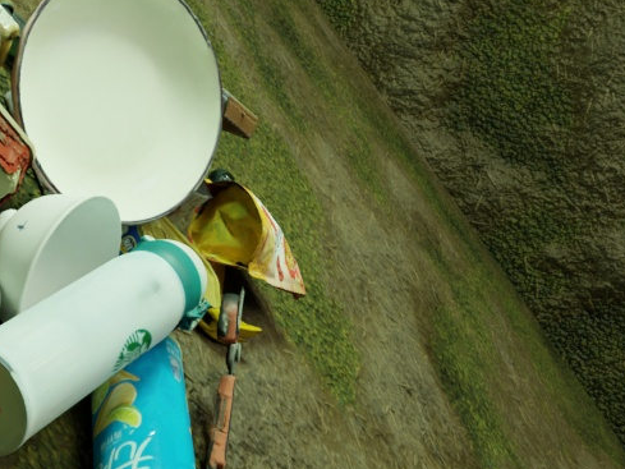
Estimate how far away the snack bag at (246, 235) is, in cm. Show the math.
Edges: (187, 233), (305, 284)
Real size ≈ 13.0 cm
Size in the image = √((305 - 187)² + (284 - 233)²) = 129 px
Focal length ≈ 1170 px
Depth = focal length × real size / size in the image = 1170 × 13.0 / 129 = 117.9 cm
